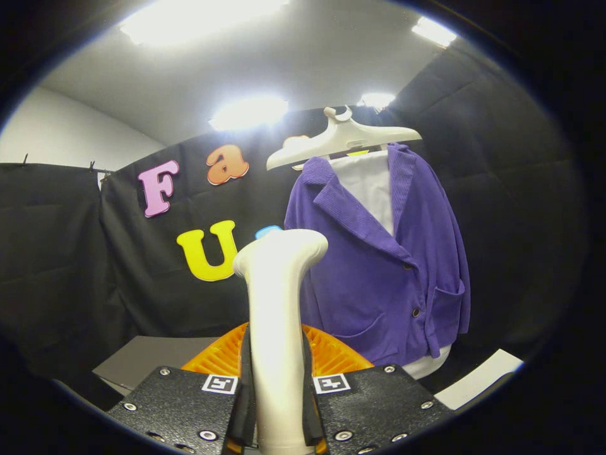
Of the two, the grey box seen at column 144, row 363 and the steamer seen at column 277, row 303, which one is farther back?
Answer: The grey box.
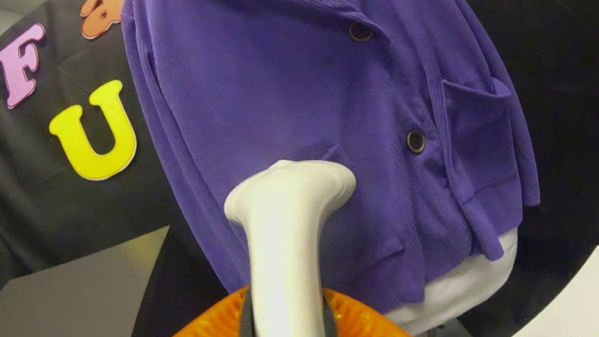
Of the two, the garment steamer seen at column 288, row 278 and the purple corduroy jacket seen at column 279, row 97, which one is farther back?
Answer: The purple corduroy jacket.
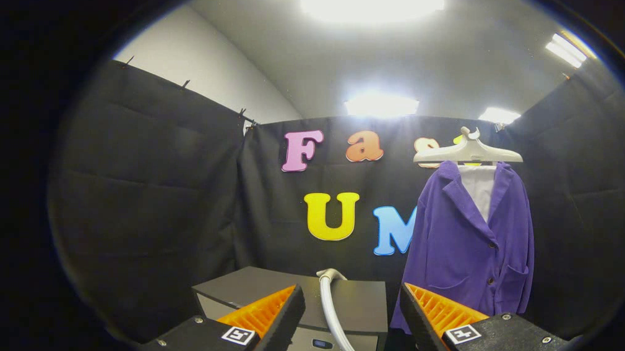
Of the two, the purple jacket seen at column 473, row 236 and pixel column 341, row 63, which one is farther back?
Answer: Pixel column 341, row 63.
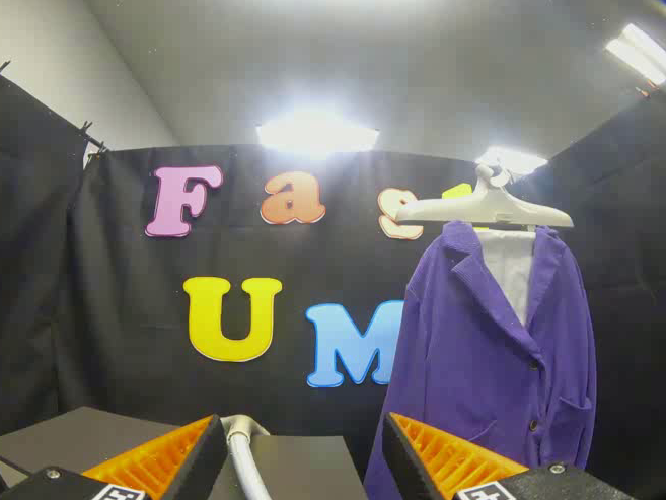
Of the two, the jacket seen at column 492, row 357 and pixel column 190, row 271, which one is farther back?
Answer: Pixel column 190, row 271.
